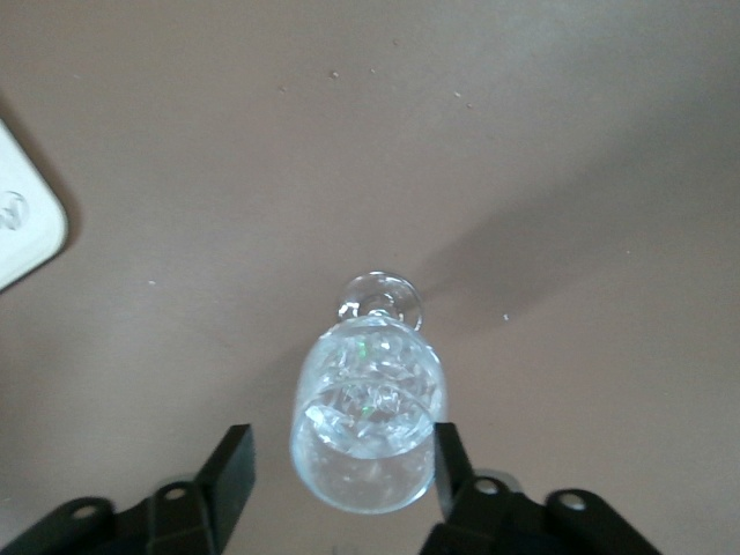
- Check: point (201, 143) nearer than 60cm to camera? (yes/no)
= Yes
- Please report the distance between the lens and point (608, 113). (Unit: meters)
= 0.334
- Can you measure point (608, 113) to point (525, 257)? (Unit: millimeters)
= 123
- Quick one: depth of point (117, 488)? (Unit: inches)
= 17.3
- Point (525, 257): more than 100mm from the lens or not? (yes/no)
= Yes
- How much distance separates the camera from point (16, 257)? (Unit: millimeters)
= 382
